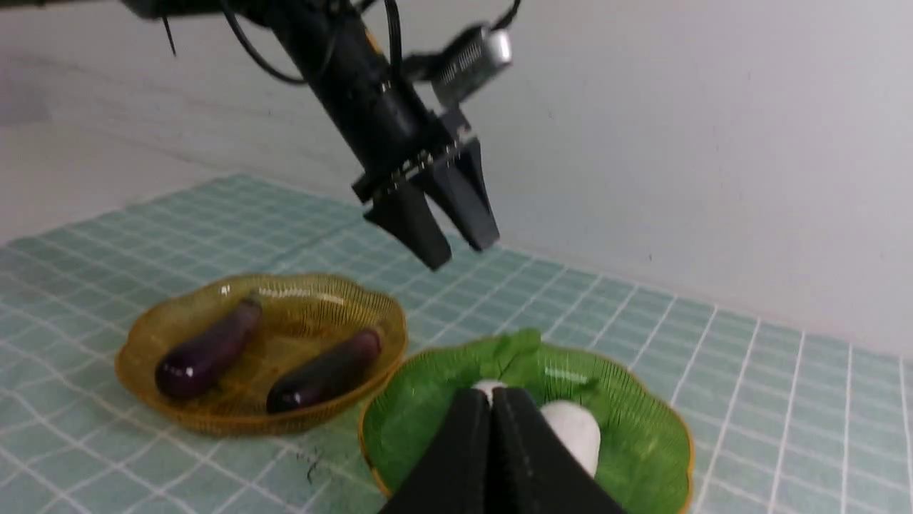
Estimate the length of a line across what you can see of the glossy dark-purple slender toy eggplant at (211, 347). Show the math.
Actual size ≈ 4.1 cm
Opposite edges: (201, 333), (228, 369)
Size in the image = √((228 - 201)² + (369 - 333)²) = 45 px
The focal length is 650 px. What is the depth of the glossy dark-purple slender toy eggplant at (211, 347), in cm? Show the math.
Distance from the camera = focal length · actual size / size in the image = 650 · 4.1 / 45 = 59.2 cm
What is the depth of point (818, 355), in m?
0.70
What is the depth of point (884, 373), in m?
0.68
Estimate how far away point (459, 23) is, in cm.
81.6
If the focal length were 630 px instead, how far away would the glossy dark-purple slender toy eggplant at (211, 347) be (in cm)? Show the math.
Distance from the camera = focal length · actual size / size in the image = 630 · 4.1 / 45 = 57.4 cm
